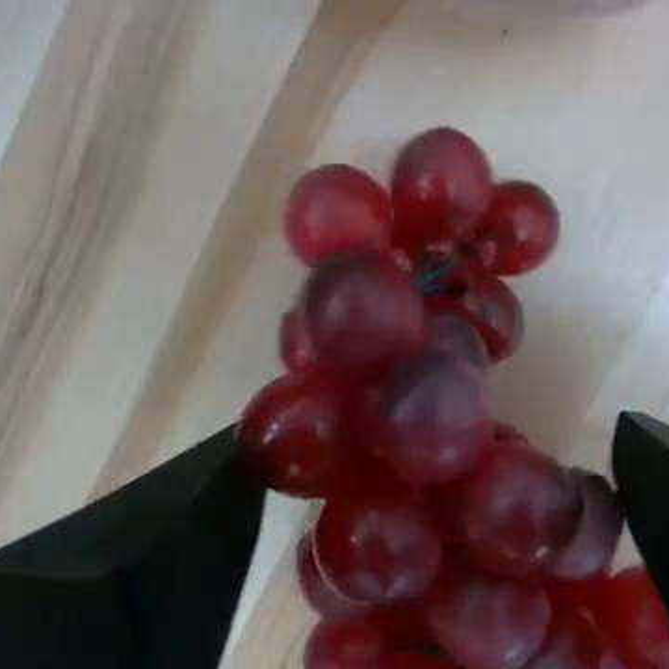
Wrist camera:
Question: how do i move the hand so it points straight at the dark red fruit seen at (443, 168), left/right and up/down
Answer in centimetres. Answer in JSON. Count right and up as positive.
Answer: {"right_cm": 0.0, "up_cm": 4.7}

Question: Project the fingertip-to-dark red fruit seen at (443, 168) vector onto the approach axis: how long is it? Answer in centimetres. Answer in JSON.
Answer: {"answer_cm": 0.9}

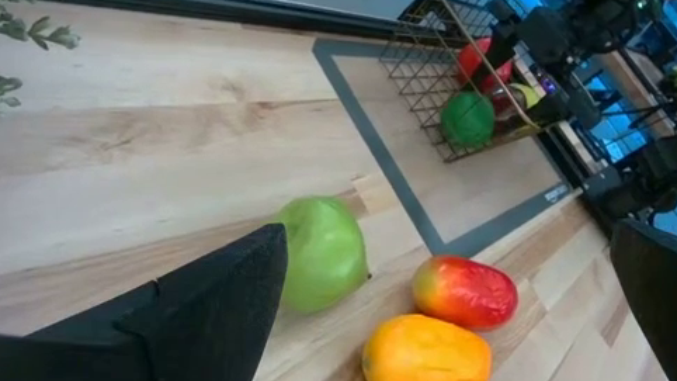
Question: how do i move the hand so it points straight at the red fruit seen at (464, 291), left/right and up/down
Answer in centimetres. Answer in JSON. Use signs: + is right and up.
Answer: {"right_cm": 3.4, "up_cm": -16.4}

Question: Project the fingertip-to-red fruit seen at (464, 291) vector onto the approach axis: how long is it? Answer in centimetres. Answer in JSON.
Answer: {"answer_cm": 21.0}

